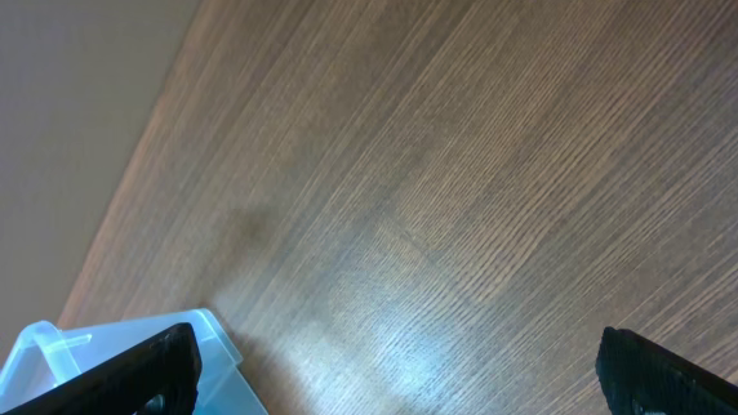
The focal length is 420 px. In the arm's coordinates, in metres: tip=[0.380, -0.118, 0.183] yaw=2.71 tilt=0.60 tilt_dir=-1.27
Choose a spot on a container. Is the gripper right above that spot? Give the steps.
Container: pixel (56, 353)
Where the gripper would land: (535, 248)
Gap right in the picture ≈ -0.297 m
Gap up in the picture ≈ -0.076 m
Picture right, in the arm's axes = (cos(yaw), sin(yaw)) = (cos(2.71), sin(2.71)) = (-0.908, 0.418)
Picture up, in the arm's axes = (-sin(yaw), cos(yaw)) = (-0.418, -0.908)
Move = gap right * picture right + gap up * picture up = -0.297 * (-0.908, 0.418) + (-0.076) * (-0.418, -0.908) = (0.301, -0.055) m
Target = tip + move = (0.380, -0.118) + (0.301, -0.055) = (0.681, -0.173) m
Length of the move = sqrt(0.301^2 + (-0.055)^2) = 0.306 m
Lined up (within 0.02 m)? 0.306 >= 0.02, so no
